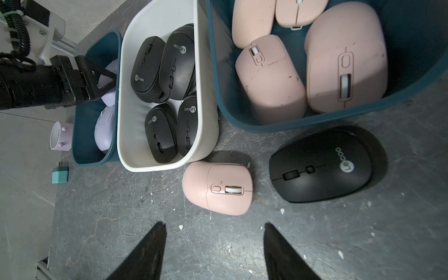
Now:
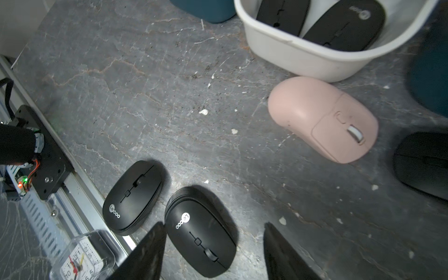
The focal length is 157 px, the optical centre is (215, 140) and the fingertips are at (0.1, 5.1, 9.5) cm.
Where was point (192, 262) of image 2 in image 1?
out of view
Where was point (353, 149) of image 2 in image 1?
[241, 200]
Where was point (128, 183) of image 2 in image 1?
out of view
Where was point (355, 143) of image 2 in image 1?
[239, 196]
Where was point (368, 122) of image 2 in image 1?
[237, 174]
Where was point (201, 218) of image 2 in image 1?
out of view
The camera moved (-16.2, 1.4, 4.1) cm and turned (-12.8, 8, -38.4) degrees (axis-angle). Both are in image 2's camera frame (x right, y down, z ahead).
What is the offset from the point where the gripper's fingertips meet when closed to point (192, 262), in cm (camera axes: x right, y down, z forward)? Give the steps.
Match in image 1: out of view, so can't triangulate
Estimated depth ≈ 17.2 cm
Right of the camera ≈ -2.5 cm
Down from the camera ≈ 12.5 cm
From the fingertips = (right, down, depth) - fingertips = (-2.5, 12.5, 17.2) - (0.1, 5.1, 9.5) = (-2.6, 7.4, 7.7) cm
Is that point where the fingertips would close? no
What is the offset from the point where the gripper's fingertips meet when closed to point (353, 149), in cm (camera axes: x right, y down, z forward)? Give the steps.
Match in image 1: (241, 200)
Lens distortion: small
Corrected for the turn = (241, 200) rotated by (12.8, -8, 38.4) degrees = (190, 161)
Shift in x = 190 - 353 = -163 px
Pixels from centre = 190 - 215 = -25 px
Depth = (focal length * move right - pixels from centre * move ahead) / shift = (157 * (-16.2) - (-25) * 4.1) / (-163) = (-2543.4 - (-102.5)) / (-163) = -2440.9 / (-163) = 15.0 cm
Right of the camera = (x - centre x) * depth / focal length = (353 - 215) * 15.0 / 157 = 13.2 cm
Down from the camera = (y - centre y) * depth / focal length = (149 - 140) * 15.0 / 157 = 0.9 cm
From the fingertips = (right, down, depth) - fingertips = (13.2, 0.9, 15.0) - (0.1, 5.1, 9.5) = (13.1, -4.2, 5.5) cm
Is that point where the fingertips would close? no
